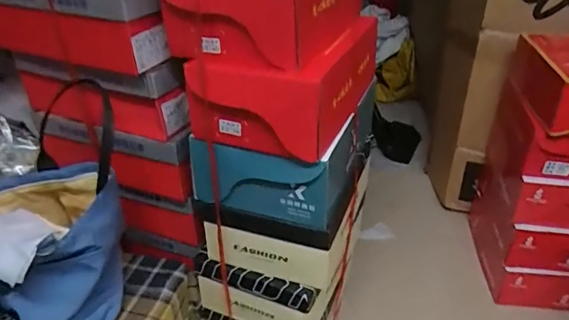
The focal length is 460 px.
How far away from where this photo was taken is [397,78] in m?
2.017

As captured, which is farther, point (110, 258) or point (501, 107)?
point (501, 107)

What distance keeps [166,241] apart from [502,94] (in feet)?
2.963

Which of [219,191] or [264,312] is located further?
[264,312]

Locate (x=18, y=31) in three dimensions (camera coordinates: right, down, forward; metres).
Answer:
(-0.418, -0.203, 0.716)

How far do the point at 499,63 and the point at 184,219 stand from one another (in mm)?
873

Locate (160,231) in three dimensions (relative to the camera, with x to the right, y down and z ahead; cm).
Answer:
(-23.1, 13.3, 84.8)

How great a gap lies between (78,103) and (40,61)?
10.4cm

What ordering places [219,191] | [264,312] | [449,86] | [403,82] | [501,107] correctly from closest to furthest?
[219,191] < [264,312] < [501,107] < [449,86] < [403,82]

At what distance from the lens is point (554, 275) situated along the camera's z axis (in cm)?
103.7

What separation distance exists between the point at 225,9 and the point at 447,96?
1.122 m

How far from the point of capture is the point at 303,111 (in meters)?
0.560

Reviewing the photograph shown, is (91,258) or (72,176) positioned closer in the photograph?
(91,258)

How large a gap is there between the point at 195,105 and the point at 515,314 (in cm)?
89.4

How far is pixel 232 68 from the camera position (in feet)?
1.938

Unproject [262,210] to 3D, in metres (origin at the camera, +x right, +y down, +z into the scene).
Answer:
(-0.032, 0.076, 0.677)

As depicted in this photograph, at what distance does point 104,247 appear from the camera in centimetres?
63.5

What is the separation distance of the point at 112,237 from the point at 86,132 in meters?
0.229

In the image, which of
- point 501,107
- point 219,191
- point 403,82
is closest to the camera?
point 219,191

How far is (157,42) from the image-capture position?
0.635m

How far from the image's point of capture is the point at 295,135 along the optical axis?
0.592 m

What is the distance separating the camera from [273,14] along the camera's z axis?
626 millimetres

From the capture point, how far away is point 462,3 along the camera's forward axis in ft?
4.471
